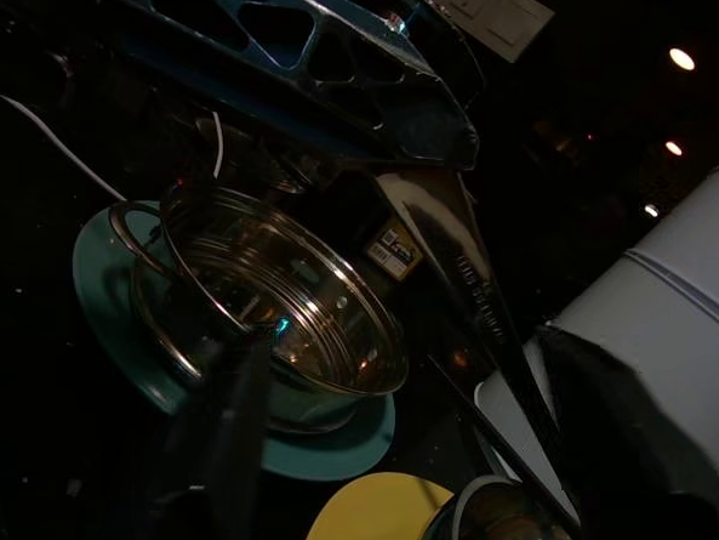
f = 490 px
In terms of distance from the camera, by what margin does the point at (292, 322) exceed the point at (183, 380), in centimeters? Number only.
10.1

whether the point at (645, 328) is farther from the viewer than the point at (278, 470)
Yes

Kindly provide the distance between the point at (278, 470) and the point at (81, 262). Report lengths in centimeters. Number only.
13.4

